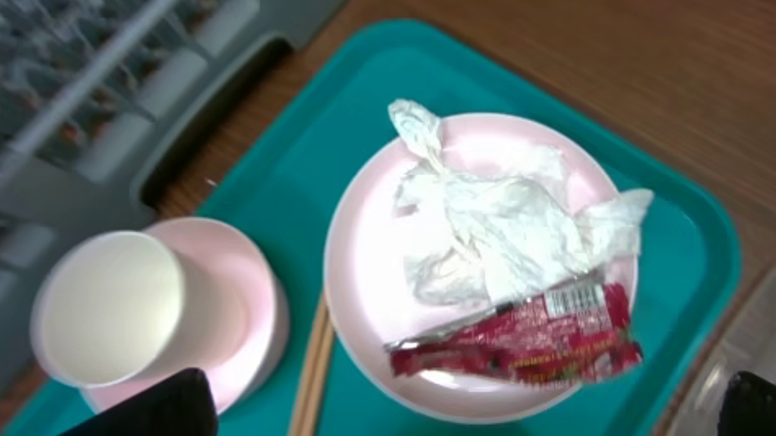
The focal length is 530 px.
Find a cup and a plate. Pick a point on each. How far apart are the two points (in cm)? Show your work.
Cup: at (139, 319), depth ≈ 26.2 cm
Plate: at (379, 314), depth ≈ 32.6 cm
Difference across the image ≈ 11.0 cm
Depth difference = 32.6 - 26.2 = 6.4 cm
Distance = √(difference across the image² + depth difference²) = √(11.0² + 6.4²) = 12.7 cm
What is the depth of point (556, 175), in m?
0.335
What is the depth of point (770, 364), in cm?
29.3
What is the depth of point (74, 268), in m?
0.271
